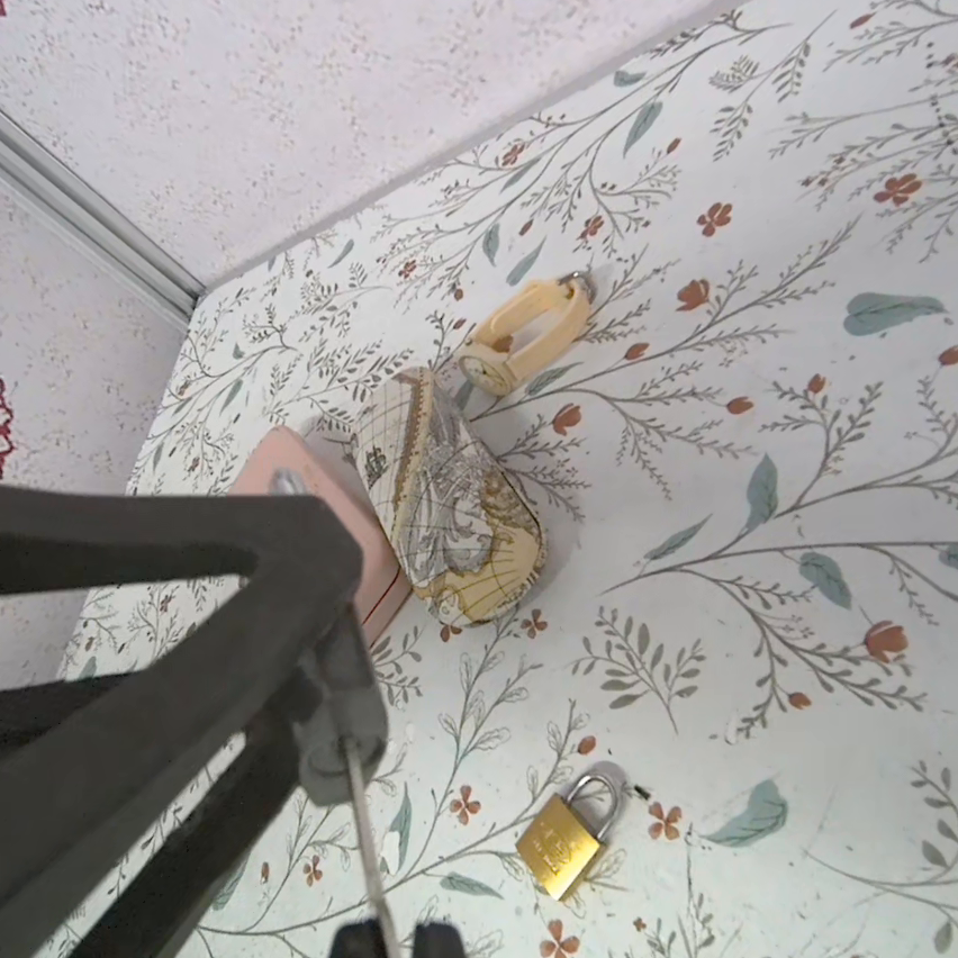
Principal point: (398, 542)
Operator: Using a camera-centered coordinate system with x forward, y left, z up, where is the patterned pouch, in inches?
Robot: (12.9, -0.9, 0.4)
